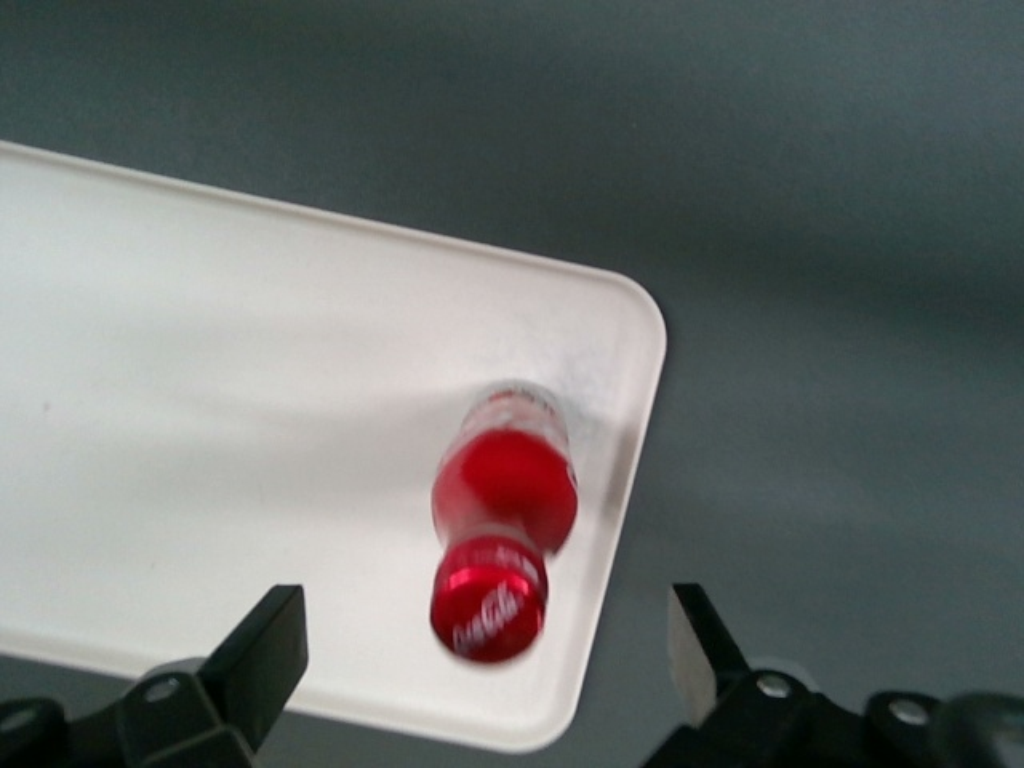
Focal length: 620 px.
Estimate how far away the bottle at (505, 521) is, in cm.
20.2
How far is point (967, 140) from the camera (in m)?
0.300
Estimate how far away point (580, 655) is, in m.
0.338
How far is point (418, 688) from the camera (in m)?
0.344
